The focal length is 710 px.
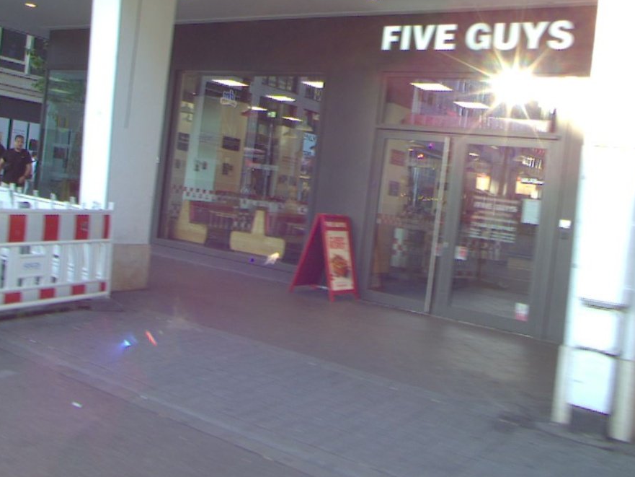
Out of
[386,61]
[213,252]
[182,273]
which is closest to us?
[386,61]

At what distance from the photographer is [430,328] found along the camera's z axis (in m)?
8.84

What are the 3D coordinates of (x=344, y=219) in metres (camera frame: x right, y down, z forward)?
(0.41, -0.28, 10.51)

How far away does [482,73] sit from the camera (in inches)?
371

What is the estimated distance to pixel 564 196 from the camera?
8803 millimetres

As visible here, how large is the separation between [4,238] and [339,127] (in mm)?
5567

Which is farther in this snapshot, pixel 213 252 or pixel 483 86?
pixel 213 252

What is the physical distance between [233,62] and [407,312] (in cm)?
519

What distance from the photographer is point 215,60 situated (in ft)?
40.2

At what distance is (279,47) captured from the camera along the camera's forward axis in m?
11.5

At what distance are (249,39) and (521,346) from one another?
21.8ft

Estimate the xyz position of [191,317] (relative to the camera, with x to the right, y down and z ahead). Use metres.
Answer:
(-1.35, 0.81, 7.70)

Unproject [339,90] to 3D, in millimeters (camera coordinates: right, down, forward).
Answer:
(332, -2173, 10783)

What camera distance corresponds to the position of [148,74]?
28.6 feet

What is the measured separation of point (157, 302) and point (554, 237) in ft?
16.2

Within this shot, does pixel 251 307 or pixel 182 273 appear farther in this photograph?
pixel 182 273

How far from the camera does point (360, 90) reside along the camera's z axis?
10.6 metres

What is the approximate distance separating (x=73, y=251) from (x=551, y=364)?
216 inches

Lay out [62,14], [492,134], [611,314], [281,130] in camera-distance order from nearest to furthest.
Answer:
[611,314]
[492,134]
[62,14]
[281,130]

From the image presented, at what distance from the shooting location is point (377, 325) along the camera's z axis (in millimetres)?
8532

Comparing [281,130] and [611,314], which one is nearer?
[611,314]

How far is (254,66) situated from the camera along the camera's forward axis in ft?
38.5

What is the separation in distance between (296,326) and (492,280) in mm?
7635
